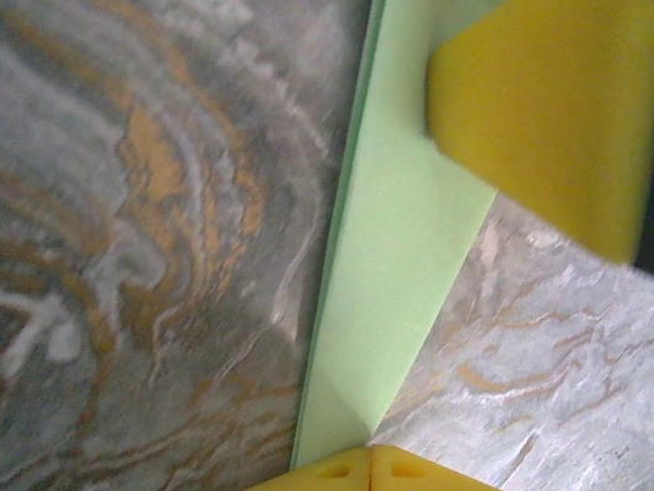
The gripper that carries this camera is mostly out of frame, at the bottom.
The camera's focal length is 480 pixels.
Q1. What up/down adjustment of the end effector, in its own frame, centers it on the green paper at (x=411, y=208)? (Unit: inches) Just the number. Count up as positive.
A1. 2.0

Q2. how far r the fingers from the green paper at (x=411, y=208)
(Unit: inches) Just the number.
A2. 2.0

